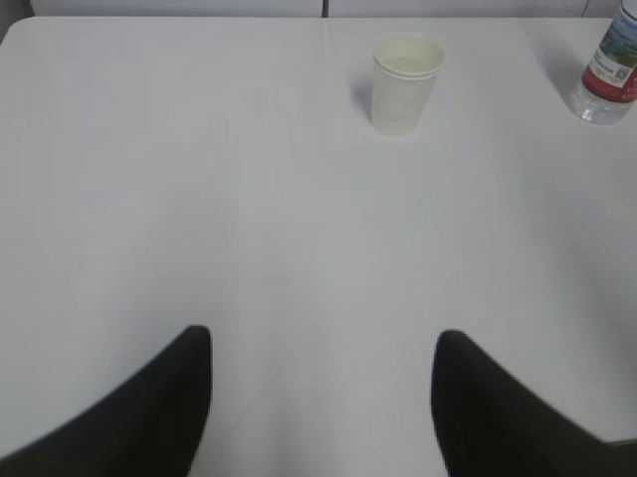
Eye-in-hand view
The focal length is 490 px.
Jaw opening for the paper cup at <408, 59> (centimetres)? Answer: I'd say 6.0 cm.
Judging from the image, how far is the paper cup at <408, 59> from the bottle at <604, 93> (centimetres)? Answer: Just about 21.5 cm.
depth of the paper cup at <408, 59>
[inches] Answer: About 20.3 in.
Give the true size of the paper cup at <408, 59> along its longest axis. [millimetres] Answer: 102 mm.
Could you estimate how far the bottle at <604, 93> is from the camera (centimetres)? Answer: I'd say 53.0 cm.
